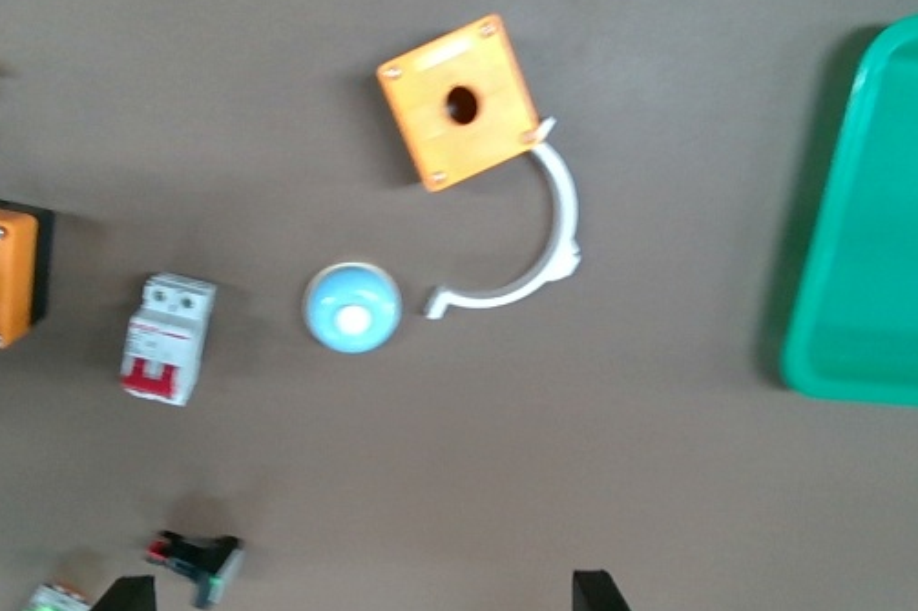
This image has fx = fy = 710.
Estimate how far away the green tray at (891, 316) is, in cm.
50.4
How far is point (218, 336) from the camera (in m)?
0.49
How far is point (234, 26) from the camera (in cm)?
43.8
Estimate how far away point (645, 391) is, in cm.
53.4
